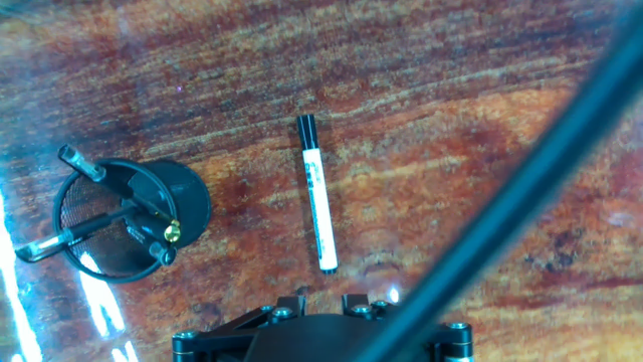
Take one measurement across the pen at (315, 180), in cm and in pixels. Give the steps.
Actual size ≈ 14.2 cm
Edges: (305, 116), (330, 274)
Size in pixels = √((330 − 305)² + (274 − 116)²) = 160 px
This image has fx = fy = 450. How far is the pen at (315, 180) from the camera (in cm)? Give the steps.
Distance from the camera = focal length × actual size / size in pixels = 450 × 14.2 / 160 = 39.9 cm
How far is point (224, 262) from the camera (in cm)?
42.5
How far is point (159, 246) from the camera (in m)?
0.310
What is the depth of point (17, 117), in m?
0.424
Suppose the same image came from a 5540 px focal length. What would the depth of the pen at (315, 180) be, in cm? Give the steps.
Distance from the camera = focal length × actual size / size in pixels = 5540 × 14.2 / 160 = 491.7 cm
